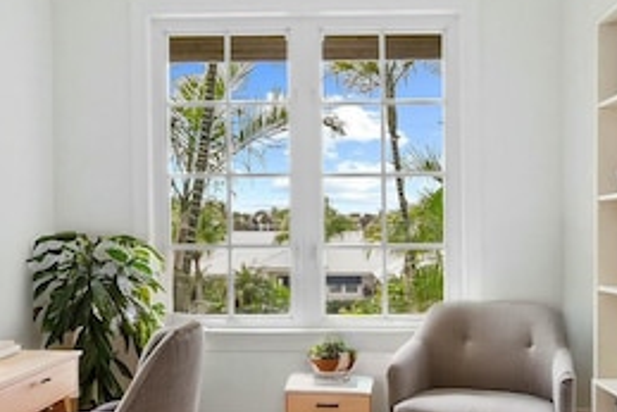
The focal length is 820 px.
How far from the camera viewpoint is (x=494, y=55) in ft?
13.7

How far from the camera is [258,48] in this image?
428 cm

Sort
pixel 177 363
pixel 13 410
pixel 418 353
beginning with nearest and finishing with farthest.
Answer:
pixel 177 363
pixel 13 410
pixel 418 353

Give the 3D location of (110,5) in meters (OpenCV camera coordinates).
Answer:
(-1.01, -1.01, 4.17)

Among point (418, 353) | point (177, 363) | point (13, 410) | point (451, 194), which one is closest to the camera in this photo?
point (177, 363)

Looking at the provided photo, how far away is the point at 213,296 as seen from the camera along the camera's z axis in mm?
4246

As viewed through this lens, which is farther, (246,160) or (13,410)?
(246,160)

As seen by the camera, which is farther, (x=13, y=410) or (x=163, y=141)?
(x=163, y=141)

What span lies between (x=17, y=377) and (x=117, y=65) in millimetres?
2156

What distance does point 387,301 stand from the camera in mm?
4234

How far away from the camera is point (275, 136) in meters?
4.26

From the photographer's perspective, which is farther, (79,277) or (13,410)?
(79,277)

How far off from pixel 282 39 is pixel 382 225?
1089 millimetres

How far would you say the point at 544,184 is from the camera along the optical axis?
412 cm

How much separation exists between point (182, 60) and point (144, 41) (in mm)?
229

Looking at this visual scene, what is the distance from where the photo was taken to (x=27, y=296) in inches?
149

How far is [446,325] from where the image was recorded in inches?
148

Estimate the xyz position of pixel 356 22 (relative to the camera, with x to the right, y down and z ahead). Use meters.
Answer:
(0.24, -0.93, 4.27)

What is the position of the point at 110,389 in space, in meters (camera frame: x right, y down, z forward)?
(-0.90, 0.84, 3.66)

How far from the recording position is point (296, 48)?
4257mm

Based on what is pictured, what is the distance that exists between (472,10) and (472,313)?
4.95 feet

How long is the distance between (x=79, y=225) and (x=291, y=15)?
152 cm

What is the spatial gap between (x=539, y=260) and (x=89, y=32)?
8.31 feet
